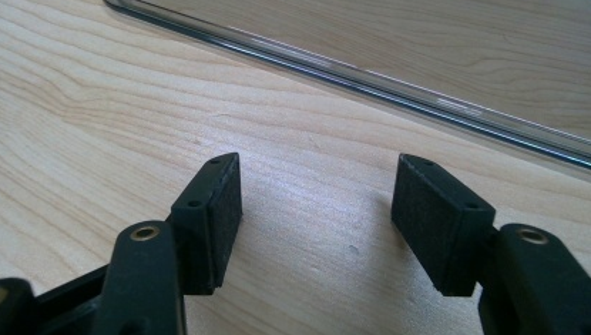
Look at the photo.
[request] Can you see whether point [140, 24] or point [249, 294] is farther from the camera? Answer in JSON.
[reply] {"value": "point [140, 24]"}
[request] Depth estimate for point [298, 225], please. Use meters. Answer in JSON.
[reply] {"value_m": 0.104}
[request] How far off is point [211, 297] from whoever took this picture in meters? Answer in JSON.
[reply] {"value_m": 0.093}
